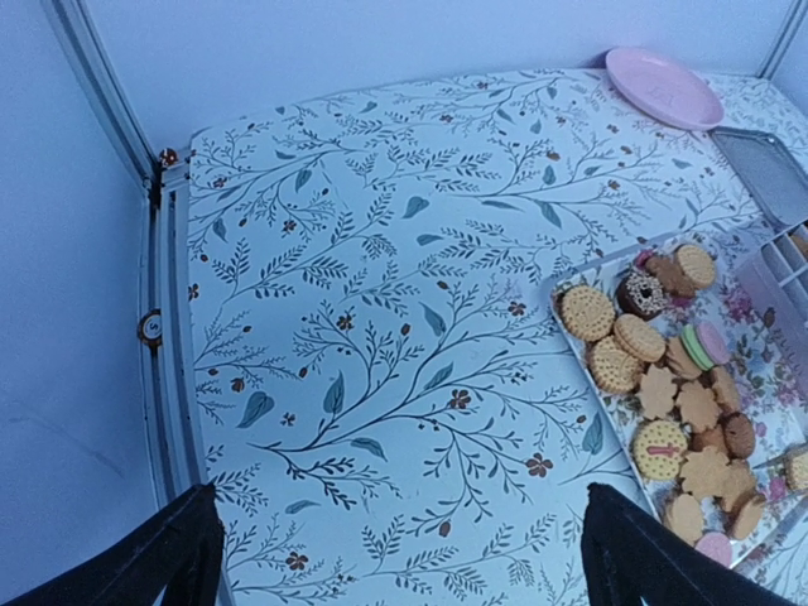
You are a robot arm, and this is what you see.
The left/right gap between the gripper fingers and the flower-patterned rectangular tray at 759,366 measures 13.3 inches to the right.
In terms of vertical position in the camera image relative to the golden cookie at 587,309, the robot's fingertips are further down.
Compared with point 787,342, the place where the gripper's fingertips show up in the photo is lower.
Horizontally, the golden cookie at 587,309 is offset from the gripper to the right.
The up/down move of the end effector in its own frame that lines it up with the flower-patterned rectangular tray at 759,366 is 4.1 inches down.
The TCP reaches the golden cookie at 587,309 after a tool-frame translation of 5.9 inches to the right, 2.4 inches down and 8.9 inches forward.
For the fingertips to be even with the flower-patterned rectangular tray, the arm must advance 7.4 inches.
